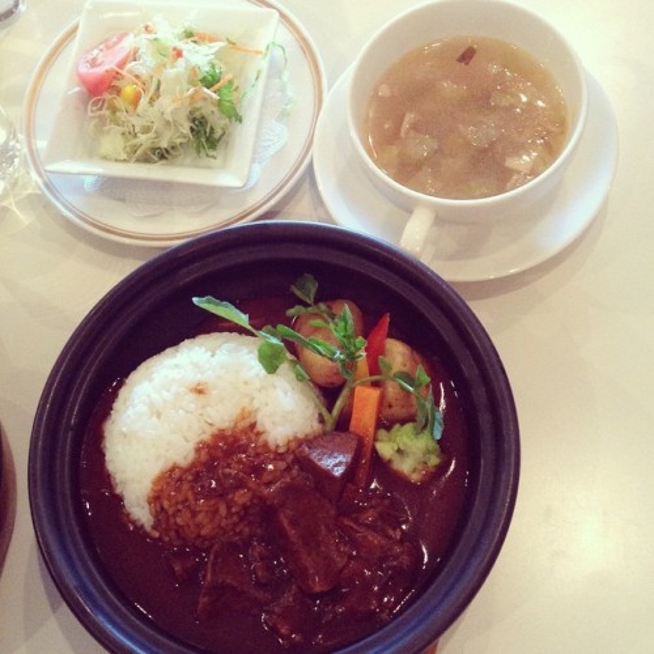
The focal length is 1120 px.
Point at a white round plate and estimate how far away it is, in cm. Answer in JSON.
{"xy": [470, 240], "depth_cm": 57.9}
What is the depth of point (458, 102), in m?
0.583
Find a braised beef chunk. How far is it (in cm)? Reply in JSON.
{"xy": [308, 534], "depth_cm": 49.4}
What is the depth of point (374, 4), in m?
0.681
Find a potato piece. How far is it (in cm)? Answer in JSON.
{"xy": [317, 361], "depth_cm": 53.6}
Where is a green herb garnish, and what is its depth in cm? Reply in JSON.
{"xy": [331, 352], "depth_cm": 51.1}
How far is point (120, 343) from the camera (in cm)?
53.3
